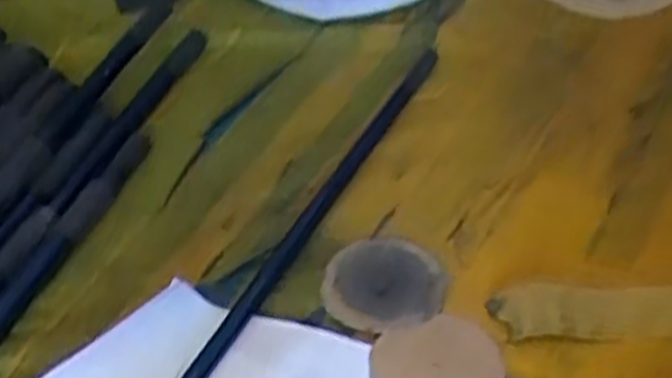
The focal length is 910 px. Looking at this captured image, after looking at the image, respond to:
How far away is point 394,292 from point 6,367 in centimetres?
18.2

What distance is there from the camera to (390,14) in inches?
23.23

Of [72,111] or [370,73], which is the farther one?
[370,73]

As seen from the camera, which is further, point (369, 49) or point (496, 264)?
point (369, 49)

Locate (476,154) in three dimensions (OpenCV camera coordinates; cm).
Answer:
(7.6, -1.9, 49.2)

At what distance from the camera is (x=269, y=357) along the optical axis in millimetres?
415

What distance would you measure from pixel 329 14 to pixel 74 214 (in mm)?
217

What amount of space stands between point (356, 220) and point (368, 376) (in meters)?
0.097

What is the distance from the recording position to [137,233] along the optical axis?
0.468 m

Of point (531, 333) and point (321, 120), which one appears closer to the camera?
point (531, 333)

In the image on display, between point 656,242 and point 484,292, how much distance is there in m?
0.093

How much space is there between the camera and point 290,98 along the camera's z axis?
1.789 feet

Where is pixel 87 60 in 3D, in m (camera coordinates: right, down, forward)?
(-0.151, -0.078, 0.560)

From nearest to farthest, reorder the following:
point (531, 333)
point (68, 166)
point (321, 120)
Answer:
point (531, 333) < point (68, 166) < point (321, 120)

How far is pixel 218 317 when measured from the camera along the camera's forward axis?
42.9cm

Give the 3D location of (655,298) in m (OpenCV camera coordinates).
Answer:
(0.150, 0.051, 0.422)

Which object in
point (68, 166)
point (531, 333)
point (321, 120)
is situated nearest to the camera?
point (531, 333)

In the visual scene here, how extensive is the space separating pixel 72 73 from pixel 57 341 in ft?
0.645

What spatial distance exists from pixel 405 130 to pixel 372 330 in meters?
0.141

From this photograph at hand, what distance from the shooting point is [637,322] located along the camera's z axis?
0.414 meters

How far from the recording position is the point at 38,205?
46.4 cm

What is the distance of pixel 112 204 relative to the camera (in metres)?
0.482

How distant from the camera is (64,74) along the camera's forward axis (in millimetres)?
555
